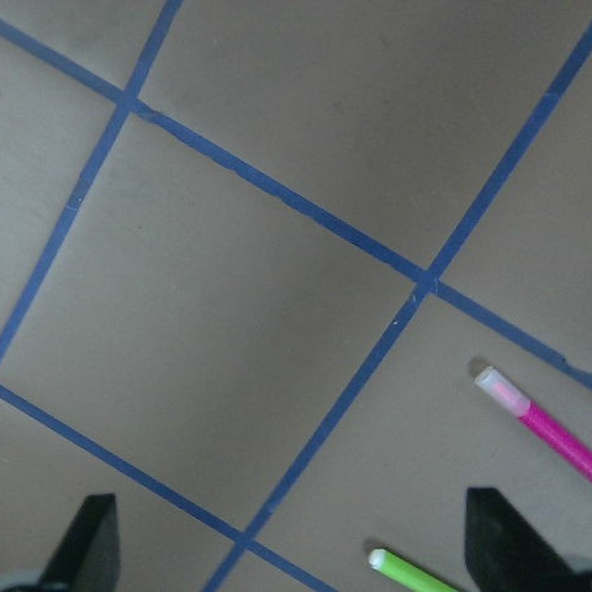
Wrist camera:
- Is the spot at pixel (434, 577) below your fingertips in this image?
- Yes.
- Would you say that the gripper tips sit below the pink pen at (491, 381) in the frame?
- Yes.
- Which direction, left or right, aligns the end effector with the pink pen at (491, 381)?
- Easy: right.
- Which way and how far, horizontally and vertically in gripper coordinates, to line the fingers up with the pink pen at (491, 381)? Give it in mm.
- It's 152 millimetres to the right and 24 millimetres down in the gripper's frame.
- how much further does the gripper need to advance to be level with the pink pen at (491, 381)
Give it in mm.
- 223 millimetres along the approach axis.
